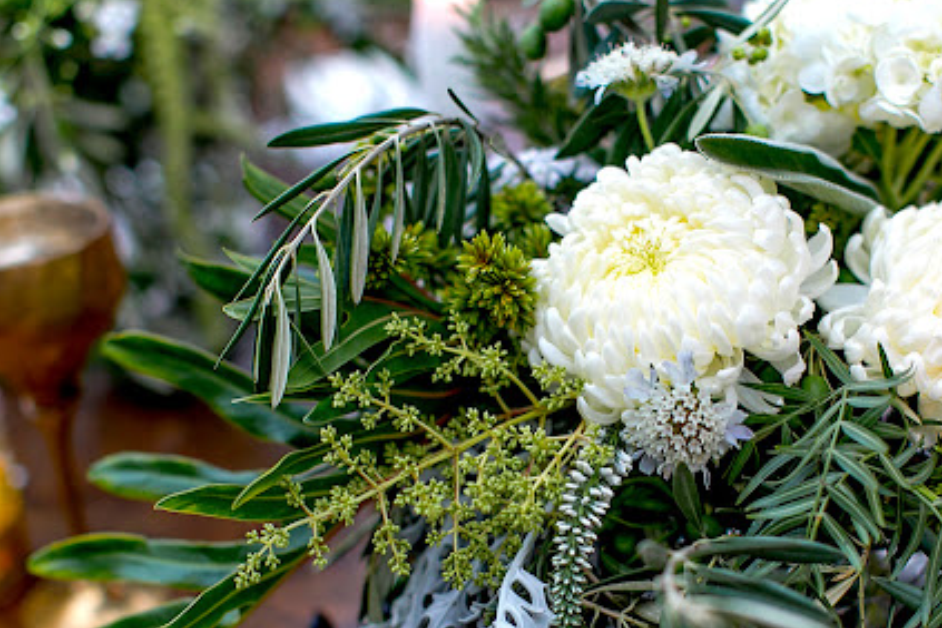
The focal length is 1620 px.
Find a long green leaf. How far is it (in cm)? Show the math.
Pixel: (136, 560)
Opposite edges: (30, 557), (239, 562)
Size in pixels = √((239 − 30)² + (562 − 557)²) = 209 px
Physical size ≈ 8.7 cm
Depth = focal length × physical size / size in pixels = 1620 × 8.7 / 209 = 67.4 cm
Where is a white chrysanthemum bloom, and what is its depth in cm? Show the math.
Pixel: (675, 279)
Opposite edges: (537, 315), (829, 239)
Size in pixels = √((829 − 537)² + (315 − 239)²) = 302 px
Physical size ≈ 10.5 cm
Depth = focal length × physical size / size in pixels = 1620 × 10.5 / 302 = 56.3 cm
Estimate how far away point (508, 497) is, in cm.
56.4
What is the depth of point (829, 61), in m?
0.598
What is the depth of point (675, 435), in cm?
55.0
